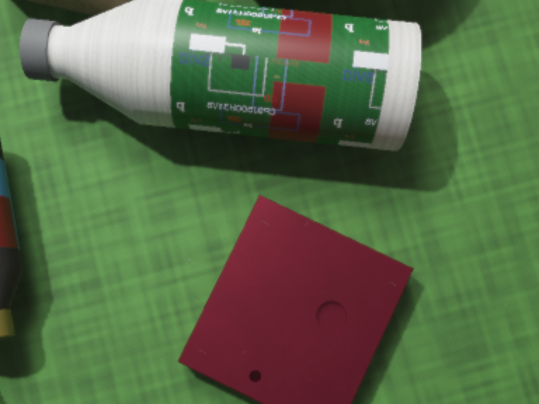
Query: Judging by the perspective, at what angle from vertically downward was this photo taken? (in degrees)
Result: 10
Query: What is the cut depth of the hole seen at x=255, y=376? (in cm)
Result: 1.0
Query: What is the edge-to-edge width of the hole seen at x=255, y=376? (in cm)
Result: 0.6
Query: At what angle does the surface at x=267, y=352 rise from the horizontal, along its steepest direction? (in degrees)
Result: 0
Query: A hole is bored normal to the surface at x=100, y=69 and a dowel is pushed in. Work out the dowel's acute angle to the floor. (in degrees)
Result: 47
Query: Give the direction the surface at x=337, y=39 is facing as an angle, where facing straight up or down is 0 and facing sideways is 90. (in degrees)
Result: 15
